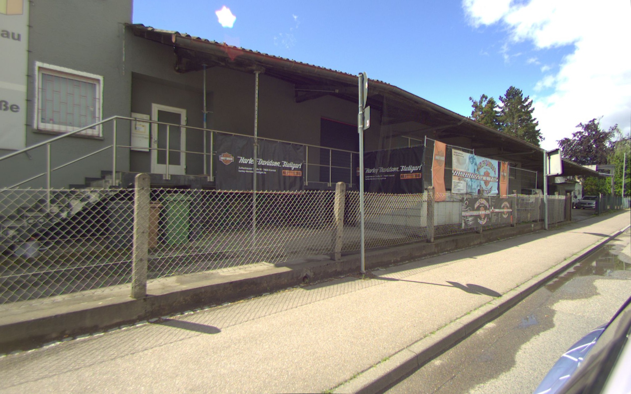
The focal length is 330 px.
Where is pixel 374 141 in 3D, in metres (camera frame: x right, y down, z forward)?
(2.82, -2.25, 14.57)

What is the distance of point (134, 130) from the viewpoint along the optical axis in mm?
8449

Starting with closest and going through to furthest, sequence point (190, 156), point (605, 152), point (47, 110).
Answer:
point (47, 110)
point (190, 156)
point (605, 152)

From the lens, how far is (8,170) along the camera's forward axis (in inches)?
259

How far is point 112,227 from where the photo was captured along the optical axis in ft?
20.6

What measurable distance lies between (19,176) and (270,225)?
247 inches

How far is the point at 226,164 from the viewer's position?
792 cm

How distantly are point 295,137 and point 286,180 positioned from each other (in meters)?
2.83

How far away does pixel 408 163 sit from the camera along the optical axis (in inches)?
383

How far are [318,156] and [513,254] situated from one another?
6.95 meters

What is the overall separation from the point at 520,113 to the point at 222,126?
6592cm

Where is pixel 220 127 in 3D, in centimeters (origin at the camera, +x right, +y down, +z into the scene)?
(-270, -187, 964)

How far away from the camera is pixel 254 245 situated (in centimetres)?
719

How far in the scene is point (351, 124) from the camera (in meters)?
14.0

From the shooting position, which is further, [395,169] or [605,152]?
[605,152]

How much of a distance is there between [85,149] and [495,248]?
10.2 m

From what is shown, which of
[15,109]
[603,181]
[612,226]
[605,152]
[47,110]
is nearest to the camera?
[15,109]

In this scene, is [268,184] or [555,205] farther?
[555,205]

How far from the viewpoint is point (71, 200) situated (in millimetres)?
5934

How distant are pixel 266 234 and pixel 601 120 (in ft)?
271

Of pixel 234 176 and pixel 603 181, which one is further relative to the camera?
pixel 603 181

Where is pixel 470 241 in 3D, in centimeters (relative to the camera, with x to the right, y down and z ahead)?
(431, 126, 882)

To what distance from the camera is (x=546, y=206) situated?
14111mm
